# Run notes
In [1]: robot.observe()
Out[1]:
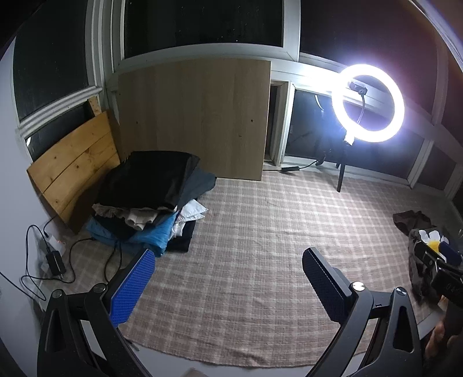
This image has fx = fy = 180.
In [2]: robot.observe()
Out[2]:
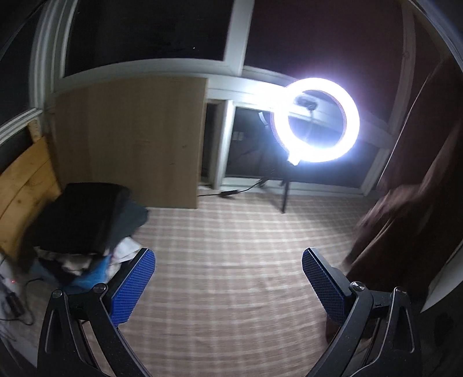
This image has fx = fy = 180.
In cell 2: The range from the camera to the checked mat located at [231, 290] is 15.1 inches.
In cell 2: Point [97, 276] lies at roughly 11.0 inches from the camera.
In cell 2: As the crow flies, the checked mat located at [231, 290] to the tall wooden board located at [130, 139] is 19.4 inches.
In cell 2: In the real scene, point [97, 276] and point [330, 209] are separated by 33.4 inches, point to point.
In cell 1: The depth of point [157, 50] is 17.0 inches.
